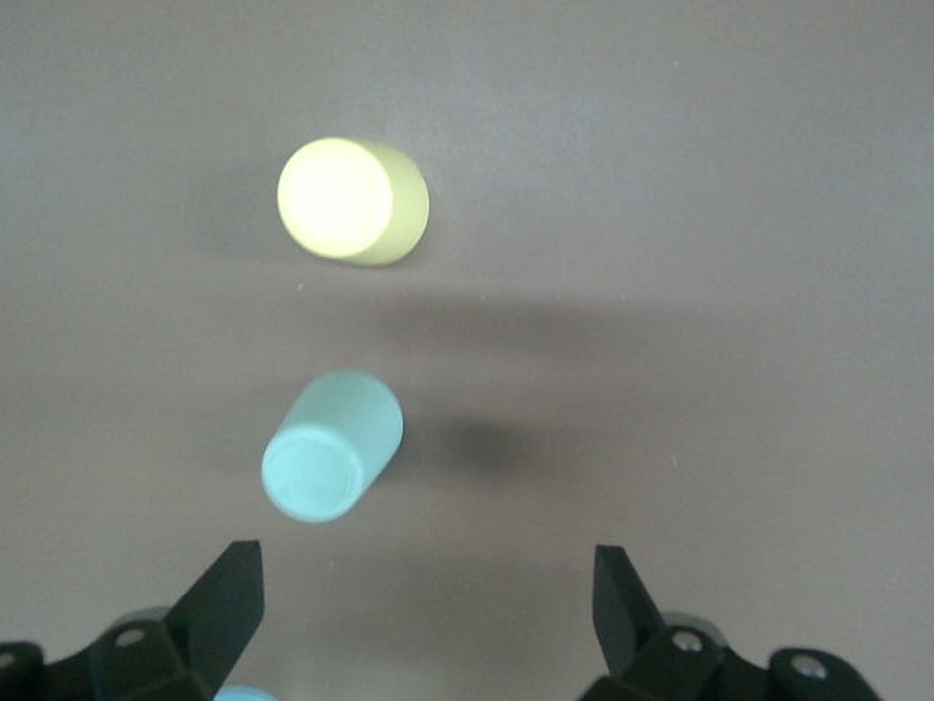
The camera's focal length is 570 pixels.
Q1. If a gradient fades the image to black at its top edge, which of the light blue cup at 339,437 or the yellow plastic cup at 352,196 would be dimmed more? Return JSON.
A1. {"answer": "the yellow plastic cup"}

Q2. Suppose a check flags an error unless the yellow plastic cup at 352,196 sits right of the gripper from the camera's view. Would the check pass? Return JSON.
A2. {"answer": "no"}

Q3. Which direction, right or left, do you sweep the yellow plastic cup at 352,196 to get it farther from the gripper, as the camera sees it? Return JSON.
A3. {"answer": "left"}

